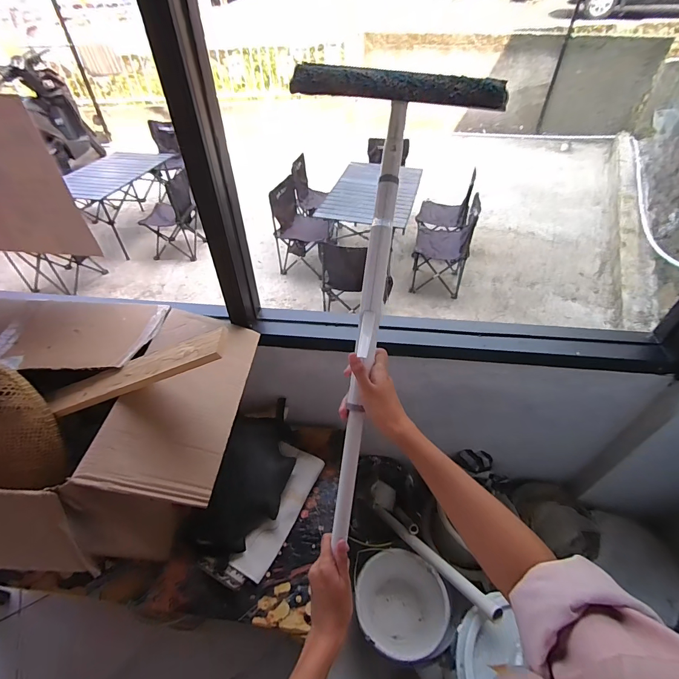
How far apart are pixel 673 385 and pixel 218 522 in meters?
1.140

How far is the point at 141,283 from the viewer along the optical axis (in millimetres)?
2548

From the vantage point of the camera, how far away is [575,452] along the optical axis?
1.184m

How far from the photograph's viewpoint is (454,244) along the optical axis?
2260 millimetres

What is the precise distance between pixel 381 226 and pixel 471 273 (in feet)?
7.641

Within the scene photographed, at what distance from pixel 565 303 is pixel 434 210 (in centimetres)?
107.6

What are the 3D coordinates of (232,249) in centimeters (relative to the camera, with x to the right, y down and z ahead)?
(-22.0, -18.5, 73.9)

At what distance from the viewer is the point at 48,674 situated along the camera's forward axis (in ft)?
3.385

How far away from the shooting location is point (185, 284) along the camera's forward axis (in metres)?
2.463

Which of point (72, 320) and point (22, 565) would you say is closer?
point (22, 565)

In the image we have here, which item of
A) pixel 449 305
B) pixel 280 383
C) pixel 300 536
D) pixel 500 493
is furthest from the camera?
pixel 449 305

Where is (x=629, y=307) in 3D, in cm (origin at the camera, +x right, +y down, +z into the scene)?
(175.4, -19.2, 218.5)

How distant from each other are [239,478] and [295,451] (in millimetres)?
171

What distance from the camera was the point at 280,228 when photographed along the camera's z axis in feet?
7.690

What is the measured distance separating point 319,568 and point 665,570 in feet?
4.026

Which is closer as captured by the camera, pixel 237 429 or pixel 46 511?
pixel 46 511

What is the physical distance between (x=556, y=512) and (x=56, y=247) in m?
1.647

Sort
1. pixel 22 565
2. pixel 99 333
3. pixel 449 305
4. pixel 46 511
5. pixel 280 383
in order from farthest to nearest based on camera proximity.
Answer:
pixel 449 305, pixel 280 383, pixel 99 333, pixel 22 565, pixel 46 511

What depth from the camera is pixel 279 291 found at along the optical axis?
242.3 centimetres

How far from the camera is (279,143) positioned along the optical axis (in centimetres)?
259.4

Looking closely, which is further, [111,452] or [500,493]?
[500,493]

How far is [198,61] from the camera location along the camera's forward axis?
56.0cm

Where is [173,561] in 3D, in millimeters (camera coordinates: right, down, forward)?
(-400, 536, 872)
